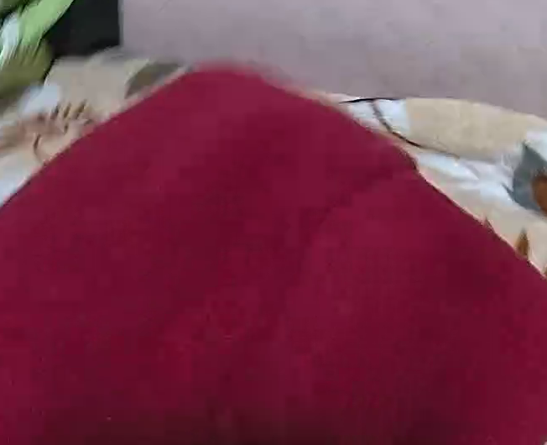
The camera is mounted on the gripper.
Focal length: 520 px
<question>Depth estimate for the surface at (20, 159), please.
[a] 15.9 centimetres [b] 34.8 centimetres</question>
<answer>b</answer>
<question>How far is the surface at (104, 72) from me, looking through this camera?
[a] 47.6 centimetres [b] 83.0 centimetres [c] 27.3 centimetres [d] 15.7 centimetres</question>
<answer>a</answer>
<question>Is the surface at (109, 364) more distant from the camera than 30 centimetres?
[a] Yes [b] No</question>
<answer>b</answer>
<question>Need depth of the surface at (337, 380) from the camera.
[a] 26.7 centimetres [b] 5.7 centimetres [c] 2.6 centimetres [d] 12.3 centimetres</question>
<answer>d</answer>
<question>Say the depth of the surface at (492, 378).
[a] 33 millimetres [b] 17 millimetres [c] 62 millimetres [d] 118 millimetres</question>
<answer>d</answer>
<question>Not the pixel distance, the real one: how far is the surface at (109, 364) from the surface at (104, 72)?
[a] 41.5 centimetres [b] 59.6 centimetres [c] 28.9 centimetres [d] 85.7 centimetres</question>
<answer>a</answer>
